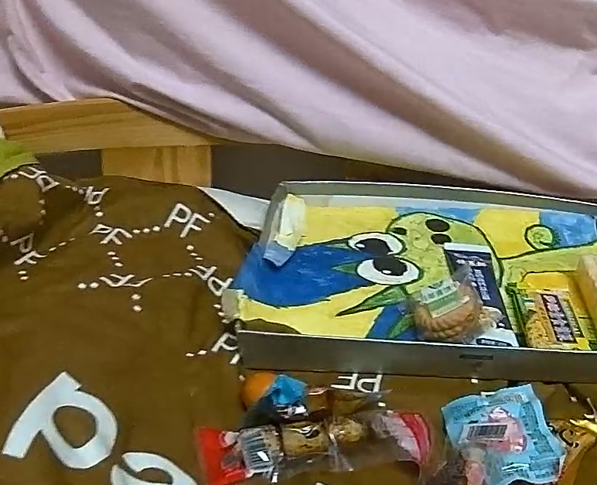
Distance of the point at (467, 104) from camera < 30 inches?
Yes
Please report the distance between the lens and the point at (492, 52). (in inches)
In this image, the depth of the point at (492, 52) is roughly 23.0 inches.
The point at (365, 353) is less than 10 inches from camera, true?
No
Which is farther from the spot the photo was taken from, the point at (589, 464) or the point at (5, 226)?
Of the point at (589, 464) and the point at (5, 226), the one farther from the camera is the point at (5, 226).
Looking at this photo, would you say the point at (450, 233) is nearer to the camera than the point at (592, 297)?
No
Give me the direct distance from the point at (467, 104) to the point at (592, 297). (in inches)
The real-world distance between the point at (467, 104) and the point at (592, 297) is approximately 8.9 inches.
